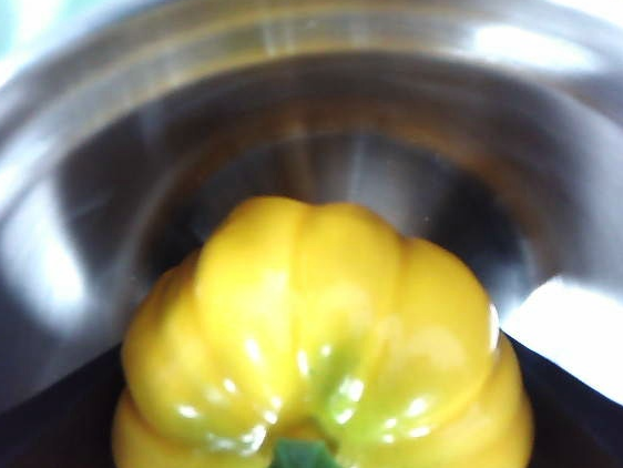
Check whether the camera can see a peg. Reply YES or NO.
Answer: NO
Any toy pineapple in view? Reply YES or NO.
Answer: NO
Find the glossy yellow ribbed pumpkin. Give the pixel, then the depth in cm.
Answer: (324, 346), 7.2 cm
